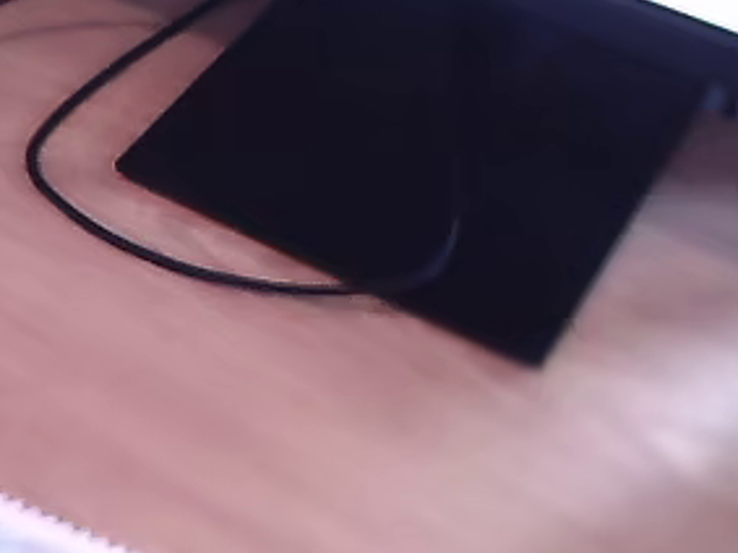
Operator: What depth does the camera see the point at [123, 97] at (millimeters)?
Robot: 485
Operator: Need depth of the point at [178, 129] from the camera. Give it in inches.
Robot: 18.3
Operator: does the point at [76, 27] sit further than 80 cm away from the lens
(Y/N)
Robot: N
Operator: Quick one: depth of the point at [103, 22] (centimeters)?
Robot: 51.5
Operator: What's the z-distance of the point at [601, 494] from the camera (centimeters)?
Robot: 38.1
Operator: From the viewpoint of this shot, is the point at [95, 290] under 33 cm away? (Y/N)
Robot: N
